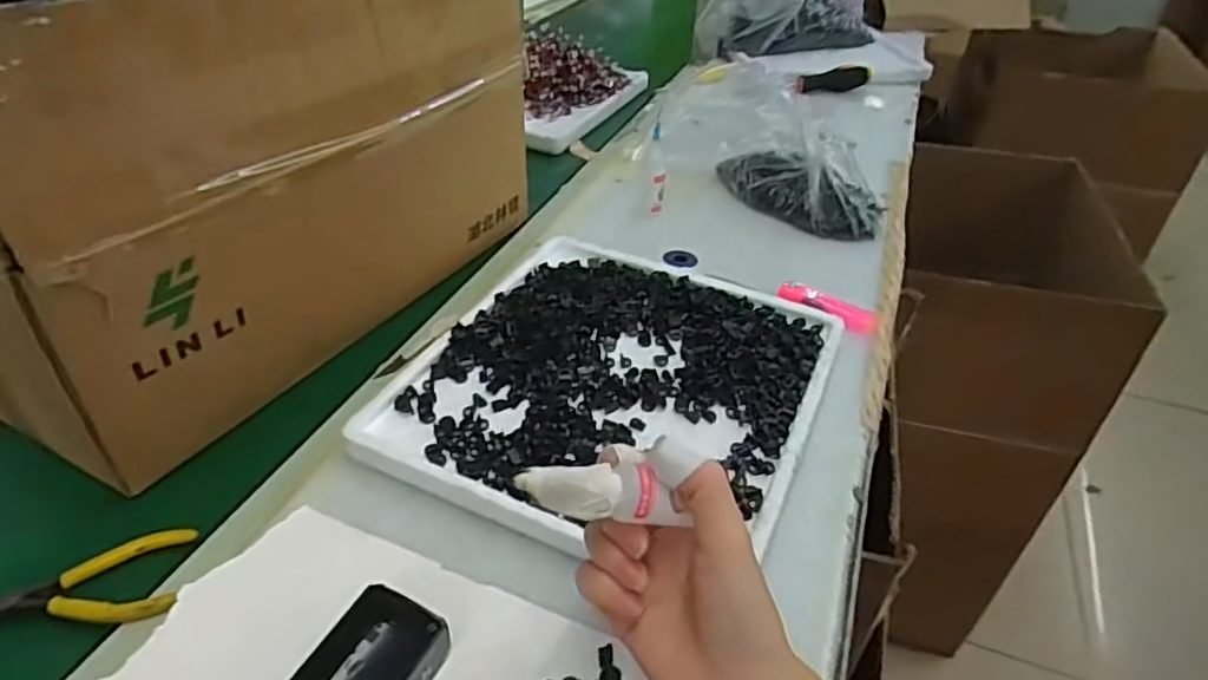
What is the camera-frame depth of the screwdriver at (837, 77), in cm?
104.6
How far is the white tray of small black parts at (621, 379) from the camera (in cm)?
50.4
